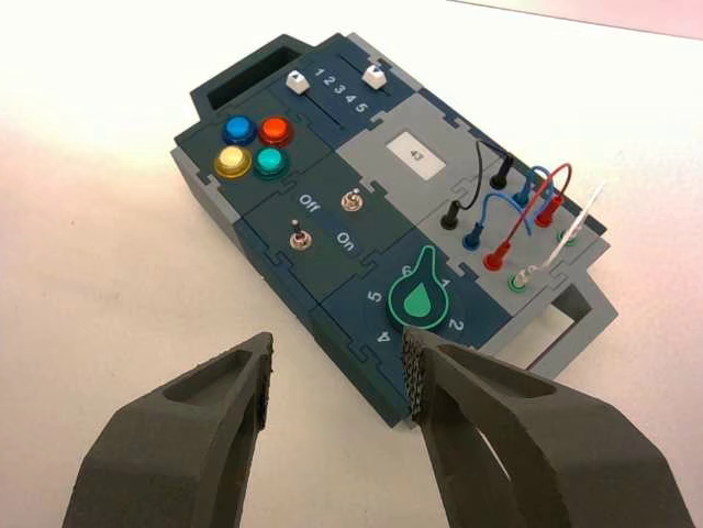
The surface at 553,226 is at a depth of 37.8 cm.
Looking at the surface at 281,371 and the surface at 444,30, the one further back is the surface at 444,30.
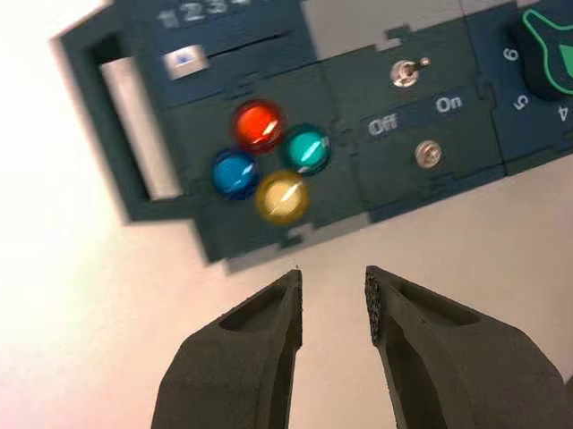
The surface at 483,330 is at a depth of 8.3 cm.
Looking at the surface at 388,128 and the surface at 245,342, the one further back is the surface at 388,128.
